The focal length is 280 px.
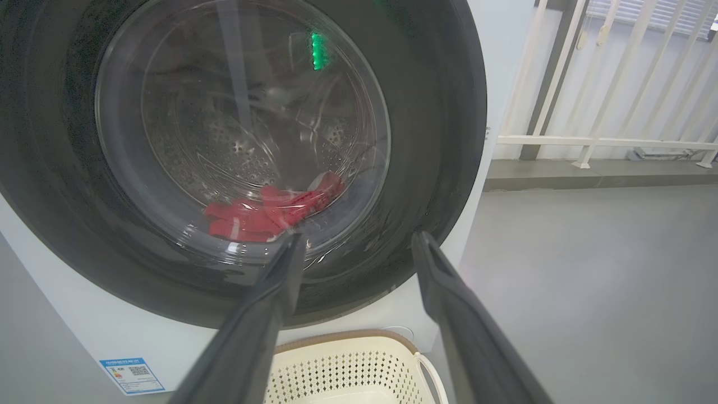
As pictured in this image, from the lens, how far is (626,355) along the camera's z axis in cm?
58.3

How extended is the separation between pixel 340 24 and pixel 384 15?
0.134 ft

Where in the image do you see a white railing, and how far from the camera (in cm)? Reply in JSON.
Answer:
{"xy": [589, 139], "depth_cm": 143.2}

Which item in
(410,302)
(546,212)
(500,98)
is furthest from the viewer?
(546,212)

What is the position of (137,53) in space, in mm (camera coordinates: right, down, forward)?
(-207, -136, 247)

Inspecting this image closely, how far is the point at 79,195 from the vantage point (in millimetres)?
269

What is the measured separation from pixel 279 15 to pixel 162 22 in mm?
106

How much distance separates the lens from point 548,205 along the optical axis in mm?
1197

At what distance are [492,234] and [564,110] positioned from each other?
2.979ft

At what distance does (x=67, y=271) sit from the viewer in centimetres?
31.9

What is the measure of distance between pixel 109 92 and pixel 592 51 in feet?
5.814

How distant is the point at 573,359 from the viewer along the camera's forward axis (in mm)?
580

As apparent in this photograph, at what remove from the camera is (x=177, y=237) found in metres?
0.342

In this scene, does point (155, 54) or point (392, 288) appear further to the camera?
point (392, 288)

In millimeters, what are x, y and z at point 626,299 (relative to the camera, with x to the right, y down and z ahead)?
(761, 290, 733)

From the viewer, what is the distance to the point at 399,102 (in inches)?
11.11

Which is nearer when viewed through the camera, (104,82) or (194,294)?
(104,82)

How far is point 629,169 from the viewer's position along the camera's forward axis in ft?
4.693
